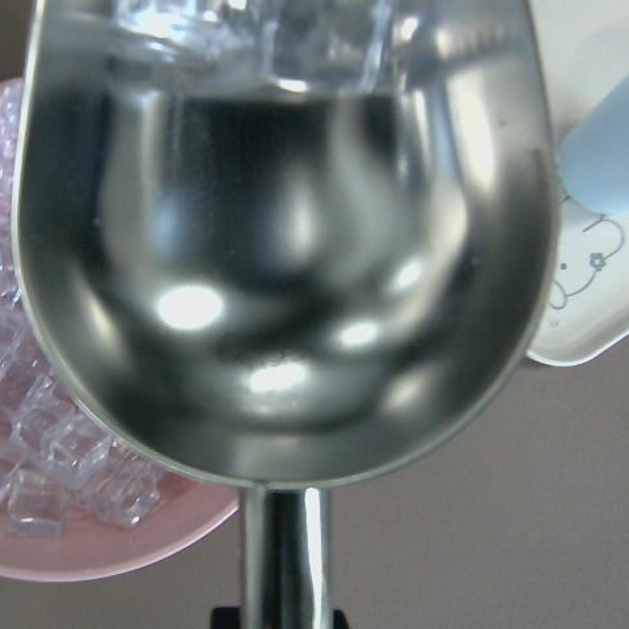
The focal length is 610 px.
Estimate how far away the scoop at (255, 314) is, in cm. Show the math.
Real size: about 9.8 cm
Endpoints: (28, 314), (541, 314)
Size in the image = 541 - 28 = 513 px
Depth = focal length * real size / size in the image = 610 * 9.8 / 513 = 11.7 cm
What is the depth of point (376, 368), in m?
0.123
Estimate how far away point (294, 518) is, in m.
0.099
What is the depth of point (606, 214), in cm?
37.4
